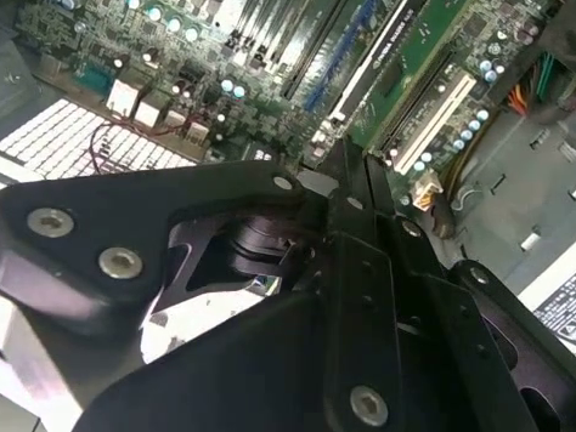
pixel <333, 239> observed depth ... 10.0 centimeters
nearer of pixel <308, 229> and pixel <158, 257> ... pixel <158, 257>
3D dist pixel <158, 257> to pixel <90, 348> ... 1.6 centimeters
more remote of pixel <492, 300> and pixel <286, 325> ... pixel <492, 300>
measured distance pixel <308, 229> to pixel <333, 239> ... 1.6 centimeters
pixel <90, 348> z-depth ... 7.3 centimeters
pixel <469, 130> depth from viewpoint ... 34.1 centimeters
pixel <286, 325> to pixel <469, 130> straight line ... 30.2 centimeters
